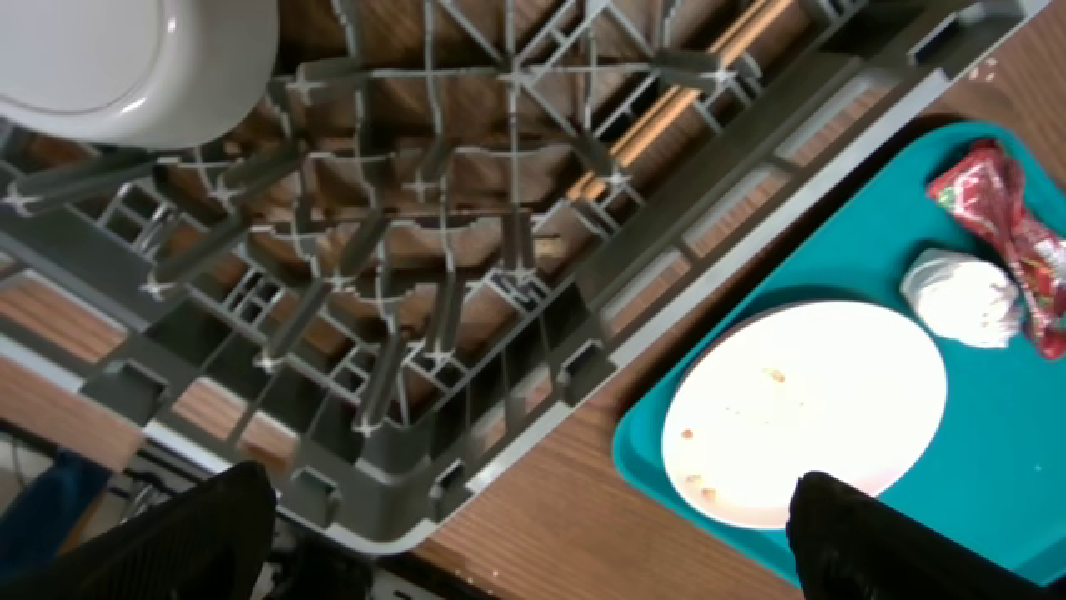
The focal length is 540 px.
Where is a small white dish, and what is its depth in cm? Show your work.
Location: (811, 394)
Edges: (663, 457), (941, 363)
Apparent size = sqrt((941 - 663)^2 + (457 - 363)^2) = 293 px
Physical size: about 18.4 cm
Depth = focal length * physical size / apparent size = 540 * 18.4 / 293 = 33.9 cm
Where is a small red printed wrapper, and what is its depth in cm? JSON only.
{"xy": [975, 190], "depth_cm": 29.7}
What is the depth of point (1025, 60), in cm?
28.7
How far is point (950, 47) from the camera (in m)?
0.199
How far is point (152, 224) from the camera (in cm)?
28.6
